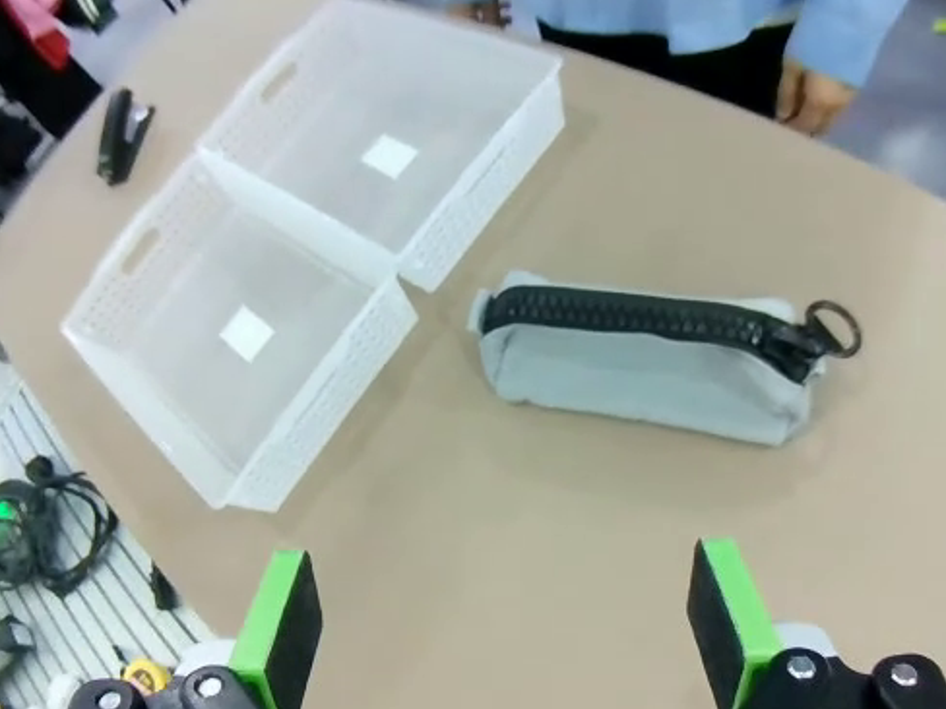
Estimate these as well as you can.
Operator: Would tapping the grey pouch from the right move it closer to the middle of the image?
Robot: Yes.
Operator: With the camera turning rightward, would whatever is at the centre of the current view leave the shot later or earlier than the grey pouch?
Robot: Earlier.
